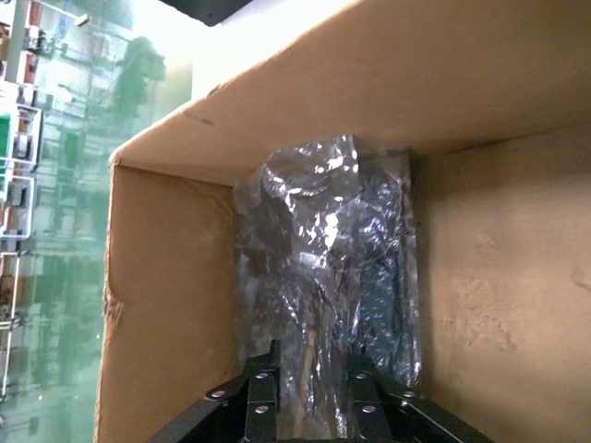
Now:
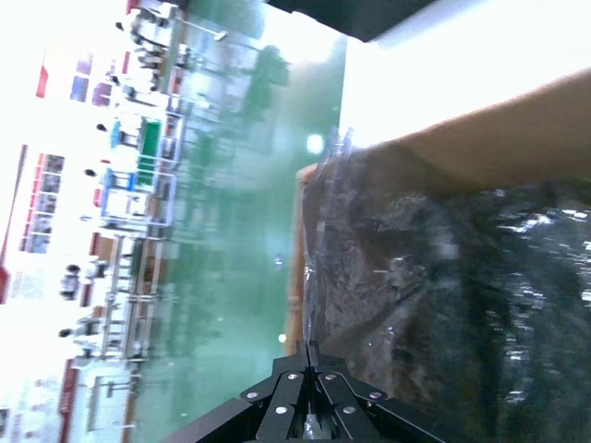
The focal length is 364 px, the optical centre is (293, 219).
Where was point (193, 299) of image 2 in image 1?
[66, 318]
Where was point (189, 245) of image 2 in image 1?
[58, 258]
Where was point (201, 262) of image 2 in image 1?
[74, 276]
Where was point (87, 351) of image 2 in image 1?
out of view
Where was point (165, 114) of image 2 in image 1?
[16, 108]
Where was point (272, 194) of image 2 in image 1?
hidden
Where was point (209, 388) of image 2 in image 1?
[90, 415]
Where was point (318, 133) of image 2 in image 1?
hidden
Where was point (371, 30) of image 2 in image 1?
[213, 14]
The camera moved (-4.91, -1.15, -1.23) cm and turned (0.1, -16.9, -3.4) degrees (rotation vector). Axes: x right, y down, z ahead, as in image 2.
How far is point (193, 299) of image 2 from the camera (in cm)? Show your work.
Match in image 1: (66, 318)
Lens distortion: small
Corrected for the turn = (66, 318) rotated by (-0.1, 16.9, 3.4) degrees = (190, 297)
Shift in x = 190 - 193 = -3 px, too small to triangulate
Depth by eye ≈ 405.0 cm
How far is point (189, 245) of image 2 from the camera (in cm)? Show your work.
Match in image 1: (58, 258)
Lens distortion: small
Corrected for the turn = (58, 258) rotated by (-0.1, 16.9, 3.4) degrees = (187, 244)
Shift in x = 187 - 189 = -2 px, too small to triangulate
Depth by eye ≈ 451.1 cm
